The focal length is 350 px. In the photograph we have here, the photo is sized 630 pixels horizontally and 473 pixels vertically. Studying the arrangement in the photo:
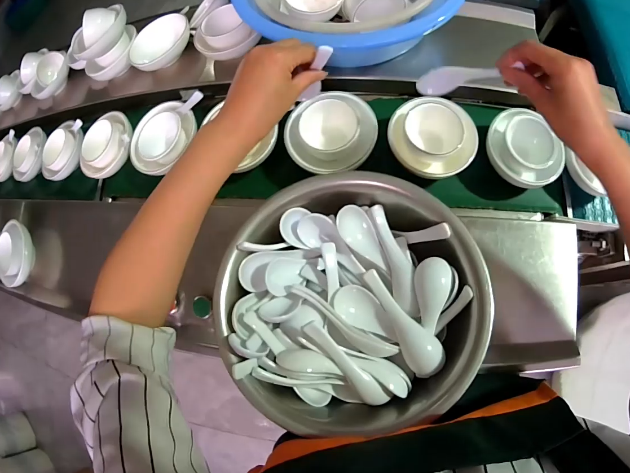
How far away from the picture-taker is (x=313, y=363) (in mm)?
316

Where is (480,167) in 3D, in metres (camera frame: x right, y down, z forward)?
(0.278, -0.117, 0.534)

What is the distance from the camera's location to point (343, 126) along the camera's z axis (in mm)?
458

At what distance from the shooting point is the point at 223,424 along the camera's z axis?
128.8cm

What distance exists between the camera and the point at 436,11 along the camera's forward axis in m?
0.341

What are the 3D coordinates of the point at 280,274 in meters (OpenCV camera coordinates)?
(-0.034, 0.037, 0.334)

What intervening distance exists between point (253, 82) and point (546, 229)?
380 millimetres

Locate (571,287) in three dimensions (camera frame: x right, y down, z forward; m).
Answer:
(0.321, 0.070, 0.350)

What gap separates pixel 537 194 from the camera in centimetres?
41.7

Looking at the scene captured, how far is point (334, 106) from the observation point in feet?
1.469

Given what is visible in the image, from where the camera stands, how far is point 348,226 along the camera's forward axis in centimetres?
33.6

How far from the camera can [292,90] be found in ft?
0.971

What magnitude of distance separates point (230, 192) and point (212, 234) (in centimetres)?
8.1

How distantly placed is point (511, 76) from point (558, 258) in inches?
9.68

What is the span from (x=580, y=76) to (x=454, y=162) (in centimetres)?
23.9

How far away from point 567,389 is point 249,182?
45.98 inches

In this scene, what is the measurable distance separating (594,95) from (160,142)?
20.25 inches

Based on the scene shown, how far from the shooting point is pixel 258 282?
34.1 centimetres
